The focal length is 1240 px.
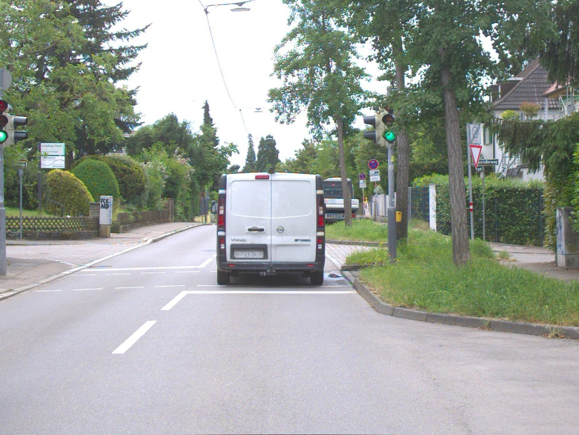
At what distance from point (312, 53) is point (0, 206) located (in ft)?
63.1

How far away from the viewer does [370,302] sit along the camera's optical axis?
17644mm

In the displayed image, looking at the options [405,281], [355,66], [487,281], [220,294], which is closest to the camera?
[487,281]

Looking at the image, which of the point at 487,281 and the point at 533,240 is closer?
the point at 487,281

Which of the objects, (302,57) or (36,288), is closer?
(36,288)

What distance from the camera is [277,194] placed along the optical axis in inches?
799

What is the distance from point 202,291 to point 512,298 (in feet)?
22.9

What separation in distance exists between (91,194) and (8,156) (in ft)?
69.6

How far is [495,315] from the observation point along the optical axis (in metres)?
14.1

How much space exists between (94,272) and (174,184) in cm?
3999

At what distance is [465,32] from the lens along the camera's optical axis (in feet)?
54.4

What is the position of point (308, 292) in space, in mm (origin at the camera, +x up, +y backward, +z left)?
(-1194, -19891, -313)

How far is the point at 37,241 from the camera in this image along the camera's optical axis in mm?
39050

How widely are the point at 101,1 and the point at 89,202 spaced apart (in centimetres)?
2367

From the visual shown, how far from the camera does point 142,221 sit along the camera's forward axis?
5277cm

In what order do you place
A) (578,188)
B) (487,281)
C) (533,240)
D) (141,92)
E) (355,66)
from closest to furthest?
(487,281), (578,188), (533,240), (355,66), (141,92)

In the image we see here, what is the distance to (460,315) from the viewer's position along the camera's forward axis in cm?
1444

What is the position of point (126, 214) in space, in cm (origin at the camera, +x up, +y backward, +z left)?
(14, -4937, 650)

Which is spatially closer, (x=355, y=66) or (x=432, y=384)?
(x=432, y=384)

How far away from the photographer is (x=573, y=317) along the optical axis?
1325 cm

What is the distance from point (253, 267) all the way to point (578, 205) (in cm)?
699

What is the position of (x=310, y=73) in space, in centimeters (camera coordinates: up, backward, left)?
(510, -4423, -75)

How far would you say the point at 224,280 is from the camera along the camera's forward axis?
75.4ft
